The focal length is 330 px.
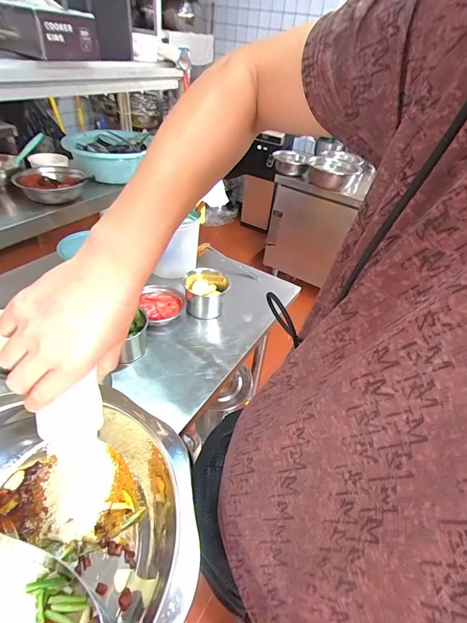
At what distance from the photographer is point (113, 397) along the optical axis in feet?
1.49

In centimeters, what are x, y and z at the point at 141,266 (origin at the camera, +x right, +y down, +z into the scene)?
(-8.1, -4.0, 29.5)

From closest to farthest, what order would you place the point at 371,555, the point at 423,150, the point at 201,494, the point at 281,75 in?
the point at 371,555 < the point at 423,150 < the point at 281,75 < the point at 201,494

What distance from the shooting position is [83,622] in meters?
0.35

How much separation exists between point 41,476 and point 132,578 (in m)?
0.18

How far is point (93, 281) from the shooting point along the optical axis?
0.932 feet

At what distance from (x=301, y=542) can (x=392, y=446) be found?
12.6 cm

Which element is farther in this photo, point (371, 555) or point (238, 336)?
point (238, 336)

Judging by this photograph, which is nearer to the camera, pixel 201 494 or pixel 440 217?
pixel 440 217

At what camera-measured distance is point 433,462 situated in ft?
0.60

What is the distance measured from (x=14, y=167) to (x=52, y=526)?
81.8 centimetres

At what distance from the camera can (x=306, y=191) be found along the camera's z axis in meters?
2.00

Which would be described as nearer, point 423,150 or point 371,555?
point 371,555

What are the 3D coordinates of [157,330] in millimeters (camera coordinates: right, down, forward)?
(-208, 52, 920)

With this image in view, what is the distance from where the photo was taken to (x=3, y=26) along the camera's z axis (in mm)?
590

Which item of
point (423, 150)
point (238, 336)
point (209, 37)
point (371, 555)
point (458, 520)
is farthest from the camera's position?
point (209, 37)

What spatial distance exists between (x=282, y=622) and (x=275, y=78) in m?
0.51

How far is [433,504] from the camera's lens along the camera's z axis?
0.17 meters

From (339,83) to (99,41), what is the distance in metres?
0.62

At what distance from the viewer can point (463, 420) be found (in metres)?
0.18

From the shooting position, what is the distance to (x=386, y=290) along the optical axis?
0.24 metres

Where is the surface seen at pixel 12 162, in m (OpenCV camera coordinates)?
(-0.549, -0.369, 0.830)

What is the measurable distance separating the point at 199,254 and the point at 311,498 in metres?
1.02
